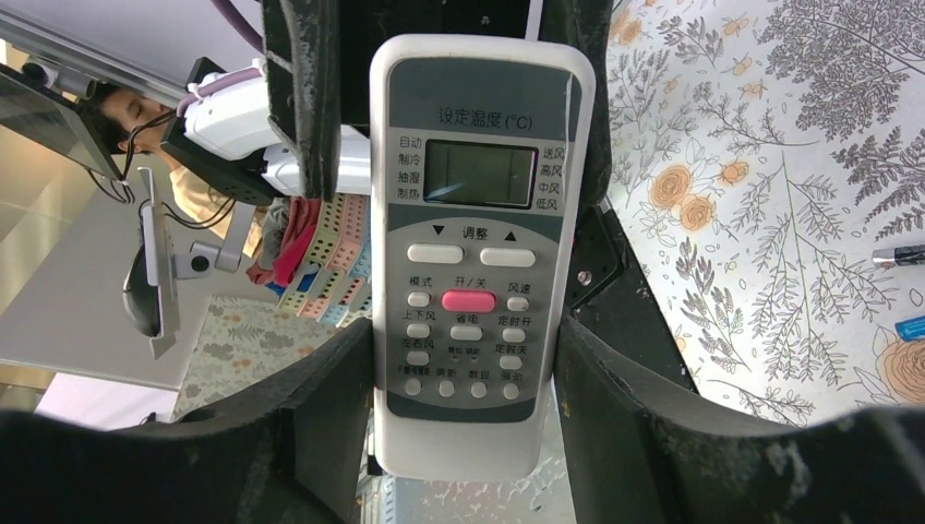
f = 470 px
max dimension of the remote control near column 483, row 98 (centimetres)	12.6
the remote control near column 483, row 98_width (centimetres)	5.2
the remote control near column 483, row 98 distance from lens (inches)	4.3
